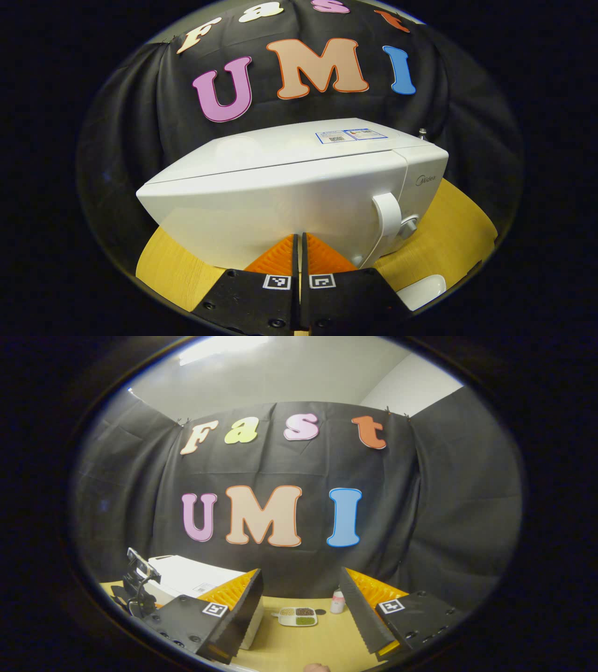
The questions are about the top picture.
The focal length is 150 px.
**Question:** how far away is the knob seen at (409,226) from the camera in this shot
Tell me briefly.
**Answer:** The depth is 13.8cm.

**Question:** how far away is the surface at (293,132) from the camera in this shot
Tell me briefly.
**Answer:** The depth is 24.0cm.

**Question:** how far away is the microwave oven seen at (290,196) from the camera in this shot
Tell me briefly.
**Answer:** The depth is 11.0cm.

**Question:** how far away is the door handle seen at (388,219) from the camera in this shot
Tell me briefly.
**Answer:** The depth is 10.5cm.

